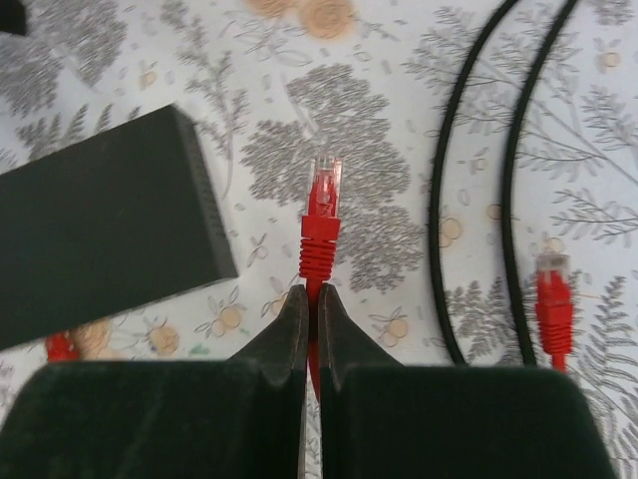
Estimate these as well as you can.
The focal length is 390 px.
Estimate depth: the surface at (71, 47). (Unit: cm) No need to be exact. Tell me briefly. Close to 25 cm.
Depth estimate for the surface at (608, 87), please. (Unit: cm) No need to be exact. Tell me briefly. Roughly 20 cm.
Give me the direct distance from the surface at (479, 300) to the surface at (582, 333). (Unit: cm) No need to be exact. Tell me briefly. Approximately 5 cm.
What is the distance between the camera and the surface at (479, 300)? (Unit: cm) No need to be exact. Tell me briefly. I'd say 20 cm.
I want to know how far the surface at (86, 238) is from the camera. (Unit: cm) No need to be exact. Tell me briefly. I'd say 22 cm.
